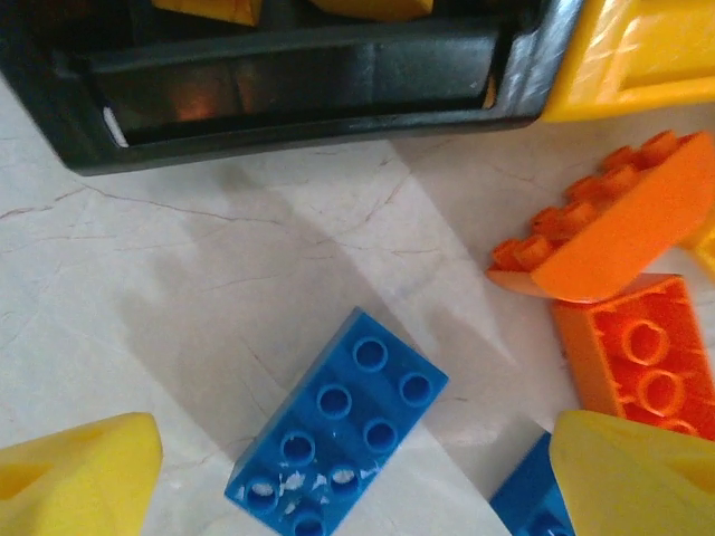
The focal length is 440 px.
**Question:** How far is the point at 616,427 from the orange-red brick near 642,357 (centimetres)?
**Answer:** It's about 6.0 cm.

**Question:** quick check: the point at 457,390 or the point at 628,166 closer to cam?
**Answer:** The point at 628,166, by the look of it.

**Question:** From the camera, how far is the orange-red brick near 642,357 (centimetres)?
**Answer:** The depth is 12.8 cm.

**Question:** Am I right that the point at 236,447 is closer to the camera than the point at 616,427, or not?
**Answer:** no

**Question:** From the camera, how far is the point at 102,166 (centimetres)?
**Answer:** It's 10.3 cm away.

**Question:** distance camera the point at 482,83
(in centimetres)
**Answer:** That's 10.4 cm.

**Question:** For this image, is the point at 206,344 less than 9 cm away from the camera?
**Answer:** no

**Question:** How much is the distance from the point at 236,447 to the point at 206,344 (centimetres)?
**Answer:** Approximately 3.4 cm.

